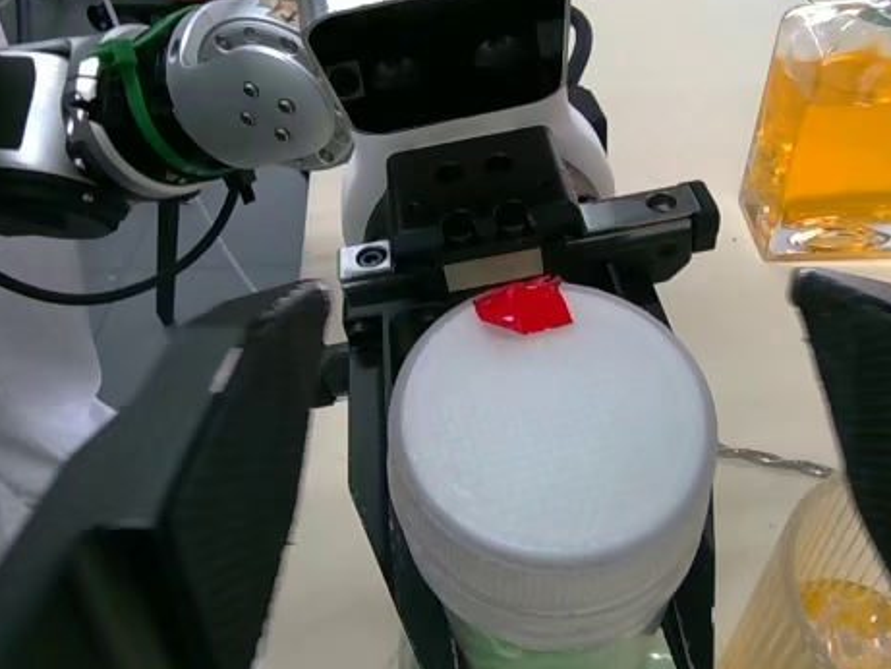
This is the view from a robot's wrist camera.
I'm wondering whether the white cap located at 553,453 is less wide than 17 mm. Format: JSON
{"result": false}
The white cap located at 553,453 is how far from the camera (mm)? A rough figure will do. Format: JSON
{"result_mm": 89}
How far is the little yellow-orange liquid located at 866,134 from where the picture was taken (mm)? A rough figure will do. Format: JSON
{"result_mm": 334}
